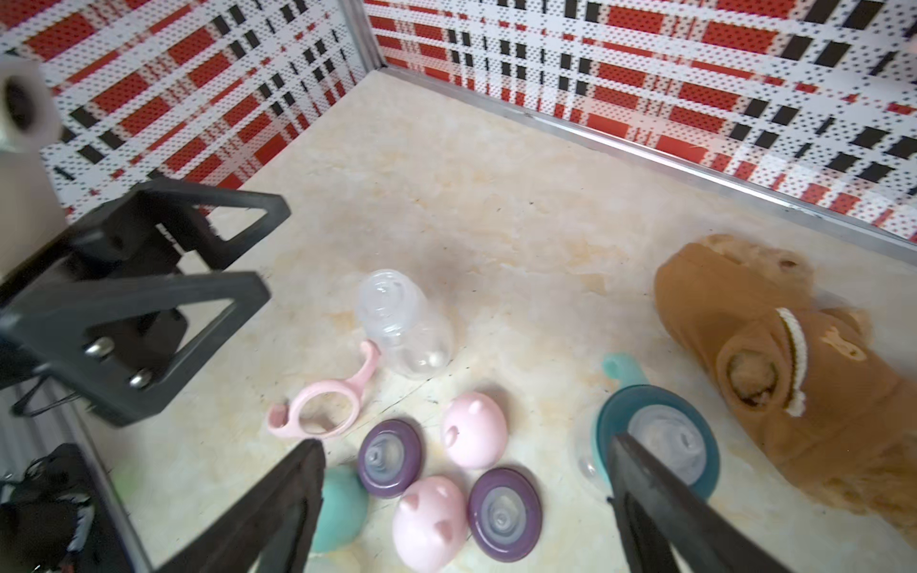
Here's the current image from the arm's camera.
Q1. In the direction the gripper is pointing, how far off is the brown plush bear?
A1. That'd be 11.0 centimetres.

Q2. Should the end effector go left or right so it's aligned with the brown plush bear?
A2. Looks like right.

